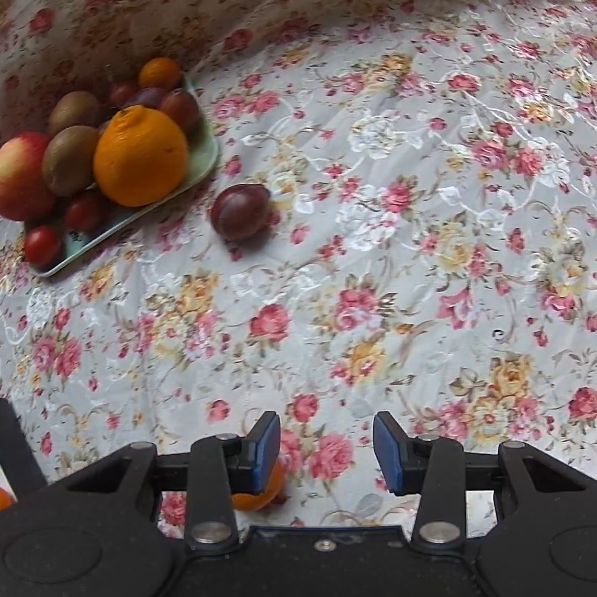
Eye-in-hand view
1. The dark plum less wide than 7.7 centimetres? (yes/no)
Yes.
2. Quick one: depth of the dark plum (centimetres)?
22.5 centimetres.
